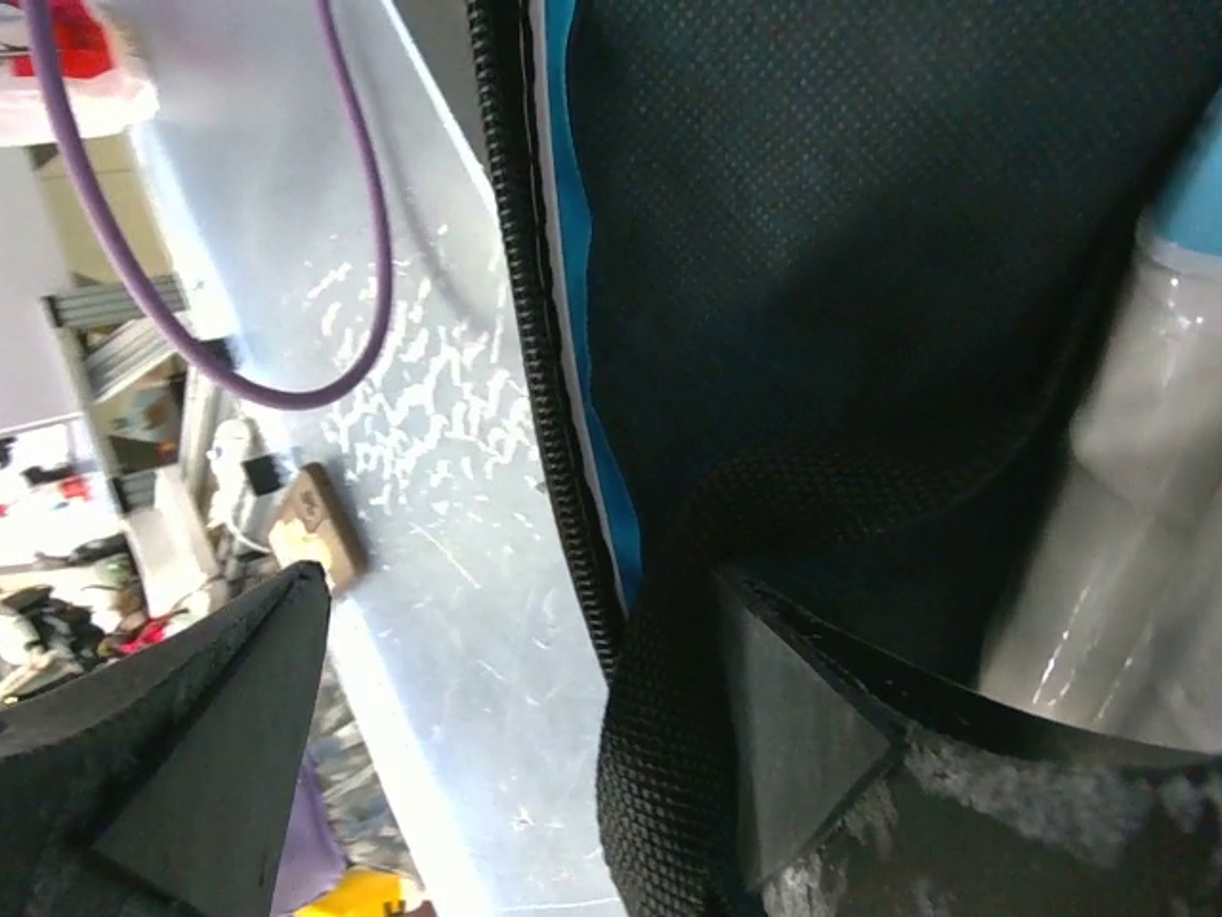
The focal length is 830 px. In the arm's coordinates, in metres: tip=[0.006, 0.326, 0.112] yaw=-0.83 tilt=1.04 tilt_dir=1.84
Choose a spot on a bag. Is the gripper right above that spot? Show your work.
Bag: at (823, 190)
Where the gripper would land: (867, 433)
Gap right in the image ≈ 0.031 m (as if seen from straight overhead; perspective puts the point's pixel left of the landing spot)
Gap up in the image ≈ 0.067 m
Image right, in the arm's axes = (cos(yaw), sin(yaw)) = (cos(-0.83), sin(-0.83)) = (0.675, -0.738)
Image up, in the arm's axes = (-sin(yaw), cos(yaw)) = (0.738, 0.675)
Move = gap right × image right + gap up × image up = 0.031 × (0.675, -0.738) + 0.067 × (0.738, 0.675) = (0.070, 0.022) m
Target = tip + move = (0.006, 0.326) + (0.070, 0.022) = (0.076, 0.348) m
Length of the move = √(0.070² + 0.022²) = 0.073 m
Lined up (within 0.02 m)? 0.073 ≥ 0.02, so no
